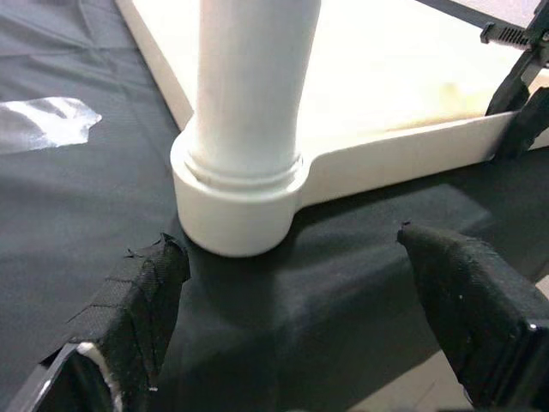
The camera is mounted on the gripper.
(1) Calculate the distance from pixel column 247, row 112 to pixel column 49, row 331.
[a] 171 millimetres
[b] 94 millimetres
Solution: b
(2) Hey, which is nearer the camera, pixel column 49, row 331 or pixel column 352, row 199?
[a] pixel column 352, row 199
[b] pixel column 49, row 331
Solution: b
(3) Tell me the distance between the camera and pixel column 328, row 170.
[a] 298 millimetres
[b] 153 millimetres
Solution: b
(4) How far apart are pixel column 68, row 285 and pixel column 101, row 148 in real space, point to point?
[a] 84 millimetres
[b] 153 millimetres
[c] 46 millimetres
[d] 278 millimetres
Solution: a
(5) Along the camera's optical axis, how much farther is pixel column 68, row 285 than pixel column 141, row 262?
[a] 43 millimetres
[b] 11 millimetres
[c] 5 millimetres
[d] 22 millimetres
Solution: a
